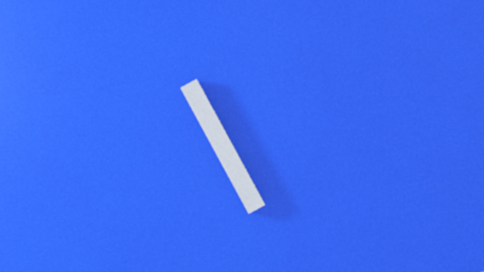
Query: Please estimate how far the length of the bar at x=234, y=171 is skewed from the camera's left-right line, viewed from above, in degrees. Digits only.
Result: 61
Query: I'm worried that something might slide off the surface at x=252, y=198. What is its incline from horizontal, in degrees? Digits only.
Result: 0
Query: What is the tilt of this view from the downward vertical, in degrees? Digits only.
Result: 2
